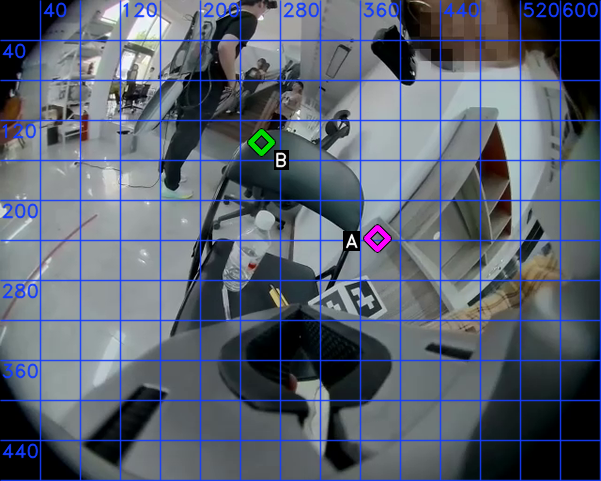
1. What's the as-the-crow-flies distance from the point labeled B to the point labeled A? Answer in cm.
48.1 centimeters
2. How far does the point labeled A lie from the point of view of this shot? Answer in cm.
47.2 centimeters
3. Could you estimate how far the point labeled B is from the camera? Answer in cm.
32.3 centimeters
